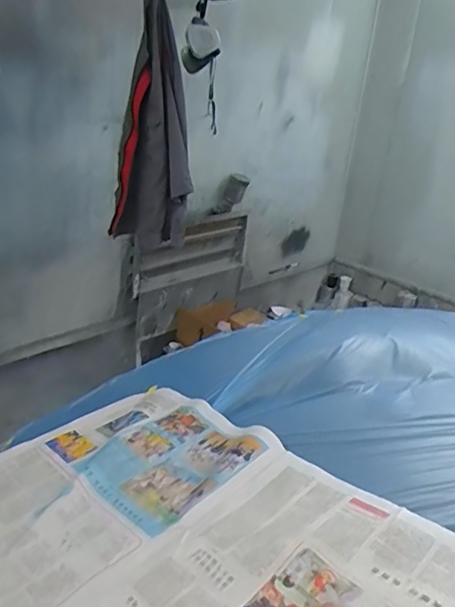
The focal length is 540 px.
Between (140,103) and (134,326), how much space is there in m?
1.123

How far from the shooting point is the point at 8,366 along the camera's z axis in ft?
6.789

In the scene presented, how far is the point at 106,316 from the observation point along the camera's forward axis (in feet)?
7.501

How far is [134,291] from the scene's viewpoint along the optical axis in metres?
2.312

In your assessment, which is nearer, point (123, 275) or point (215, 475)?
point (215, 475)

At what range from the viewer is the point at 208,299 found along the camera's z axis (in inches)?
102.37

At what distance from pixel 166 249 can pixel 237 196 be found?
1.333 ft

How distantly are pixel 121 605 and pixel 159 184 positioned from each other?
1.262 metres

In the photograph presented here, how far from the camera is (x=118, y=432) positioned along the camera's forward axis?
3.014 ft

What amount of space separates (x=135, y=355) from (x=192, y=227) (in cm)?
64.7

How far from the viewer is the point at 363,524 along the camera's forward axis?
0.670 metres

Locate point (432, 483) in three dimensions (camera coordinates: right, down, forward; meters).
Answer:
(0.283, 0.248, 0.745)

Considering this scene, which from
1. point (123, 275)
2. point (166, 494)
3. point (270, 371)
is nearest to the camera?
point (166, 494)

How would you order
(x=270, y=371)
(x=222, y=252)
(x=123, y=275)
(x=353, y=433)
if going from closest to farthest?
(x=353, y=433) < (x=270, y=371) < (x=123, y=275) < (x=222, y=252)

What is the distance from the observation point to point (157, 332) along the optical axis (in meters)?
2.498

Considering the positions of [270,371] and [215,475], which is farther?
[270,371]

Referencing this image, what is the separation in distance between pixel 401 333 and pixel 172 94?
0.925m

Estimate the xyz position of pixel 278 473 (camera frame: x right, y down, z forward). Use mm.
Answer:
(73, 244, 773)

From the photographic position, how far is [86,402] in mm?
1128

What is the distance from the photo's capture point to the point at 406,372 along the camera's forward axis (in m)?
1.036

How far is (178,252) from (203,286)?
26.0cm

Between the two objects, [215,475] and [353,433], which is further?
[353,433]

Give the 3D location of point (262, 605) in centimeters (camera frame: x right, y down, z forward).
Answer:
(3.8, 32.9, 58.5)
